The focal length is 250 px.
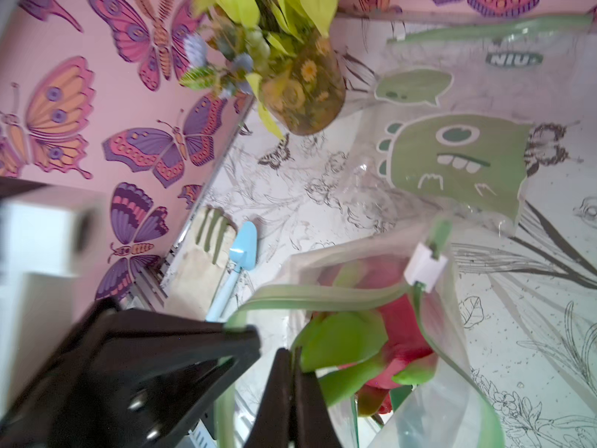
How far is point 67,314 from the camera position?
12.5cm

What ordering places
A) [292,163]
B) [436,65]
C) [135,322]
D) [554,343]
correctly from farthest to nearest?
[292,163]
[436,65]
[554,343]
[135,322]

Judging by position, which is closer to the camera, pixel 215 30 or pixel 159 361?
pixel 159 361

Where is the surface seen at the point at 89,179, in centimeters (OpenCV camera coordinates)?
(-41.9, -8.3, 48.8)

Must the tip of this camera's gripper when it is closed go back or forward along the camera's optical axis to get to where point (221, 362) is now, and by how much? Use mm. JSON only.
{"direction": "forward", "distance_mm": 52}

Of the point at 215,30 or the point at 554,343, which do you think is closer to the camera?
the point at 554,343

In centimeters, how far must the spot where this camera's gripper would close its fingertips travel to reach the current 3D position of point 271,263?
39.6

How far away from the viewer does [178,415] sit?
0.135 m

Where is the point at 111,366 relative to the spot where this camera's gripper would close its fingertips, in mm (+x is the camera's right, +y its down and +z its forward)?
(-82, 11, 15)

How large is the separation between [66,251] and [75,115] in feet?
1.624

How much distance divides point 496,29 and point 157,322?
1.851ft

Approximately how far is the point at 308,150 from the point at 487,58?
0.305 metres

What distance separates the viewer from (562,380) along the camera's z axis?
0.946ft

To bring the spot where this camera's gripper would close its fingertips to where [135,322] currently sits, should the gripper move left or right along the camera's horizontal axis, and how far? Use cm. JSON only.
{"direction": "left", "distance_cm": 8.8}

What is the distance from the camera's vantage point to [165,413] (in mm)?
134

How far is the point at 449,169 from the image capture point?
292 millimetres

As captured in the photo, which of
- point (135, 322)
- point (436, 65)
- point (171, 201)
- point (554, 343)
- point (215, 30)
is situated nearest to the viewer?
point (135, 322)

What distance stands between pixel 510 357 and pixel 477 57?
15.55 inches

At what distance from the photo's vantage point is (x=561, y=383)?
0.288 m

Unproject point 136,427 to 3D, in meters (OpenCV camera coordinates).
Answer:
(-0.078, 0.091, 0.120)

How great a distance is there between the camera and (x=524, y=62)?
362 mm

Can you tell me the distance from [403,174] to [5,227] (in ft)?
1.086

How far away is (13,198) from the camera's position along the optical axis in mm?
86

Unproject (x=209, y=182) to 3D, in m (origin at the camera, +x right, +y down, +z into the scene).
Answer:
(-0.225, -0.098, 0.627)

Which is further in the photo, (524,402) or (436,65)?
(436,65)

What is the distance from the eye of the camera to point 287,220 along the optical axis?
1.615 ft

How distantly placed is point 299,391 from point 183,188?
669 millimetres
